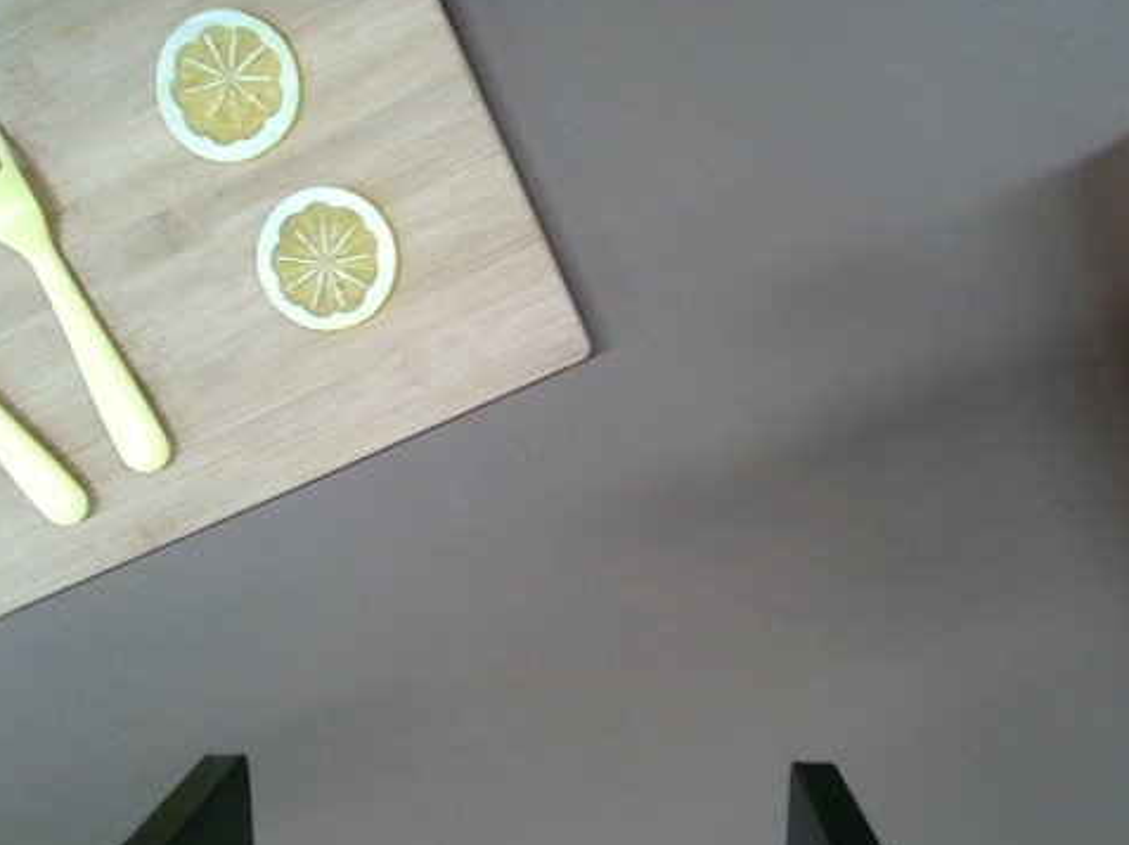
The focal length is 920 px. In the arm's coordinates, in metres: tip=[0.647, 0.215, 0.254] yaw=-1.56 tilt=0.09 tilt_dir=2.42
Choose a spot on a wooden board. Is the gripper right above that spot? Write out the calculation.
Wooden board: pixel (43, 46)
Where the gripper would land: (591, 477)
Error right in the picture ≈ -0.222 m
Error up in the picture ≈ 0.184 m
Picture right, in the arm's axes = (cos(yaw), sin(yaw)) = (cos(-1.56), sin(-1.56)) = (0.011, -1.000)
Picture up, in the arm's axes = (-sin(yaw), cos(yaw)) = (1.000, 0.011)
Move = error right × picture right + error up × picture up = -0.222 × (0.011, -1.000) + 0.184 × (1.000, 0.011) = (0.182, 0.224) m
Target = tip + move = (0.647, 0.215) + (0.182, 0.224) = (0.829, 0.439) m
Distance to move = √(0.182² + 0.224²) = 0.289 m
Lined up (within 0.02 m)? 0.289 ≥ 0.02, so no
